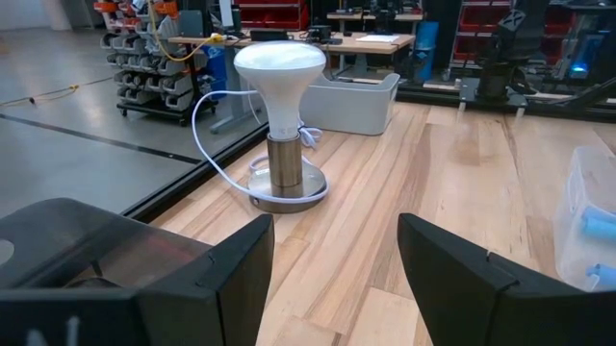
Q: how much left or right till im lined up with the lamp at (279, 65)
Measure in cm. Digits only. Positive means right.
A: -4.0
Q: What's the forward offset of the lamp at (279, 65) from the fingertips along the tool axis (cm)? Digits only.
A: 21.3
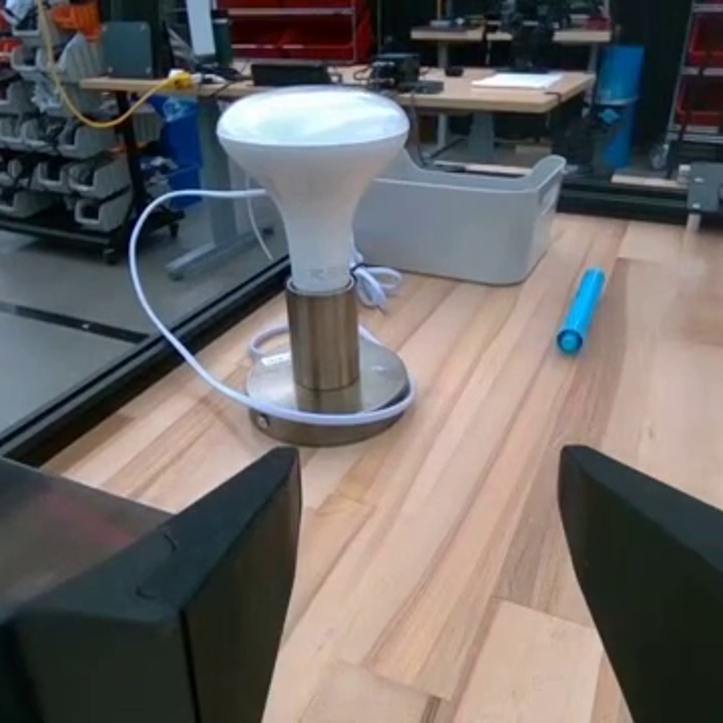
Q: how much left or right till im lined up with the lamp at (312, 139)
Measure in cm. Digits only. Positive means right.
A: -4.0
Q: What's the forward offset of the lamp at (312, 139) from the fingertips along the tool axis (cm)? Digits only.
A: 21.3
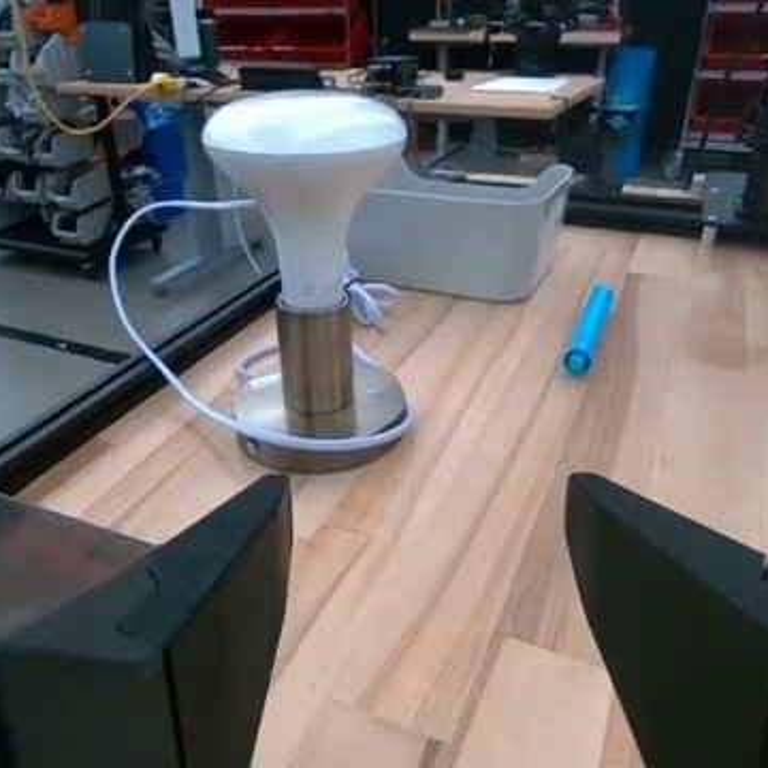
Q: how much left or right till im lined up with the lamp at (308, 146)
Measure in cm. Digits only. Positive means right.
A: -3.8
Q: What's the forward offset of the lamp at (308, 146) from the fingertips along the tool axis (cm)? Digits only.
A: 21.3
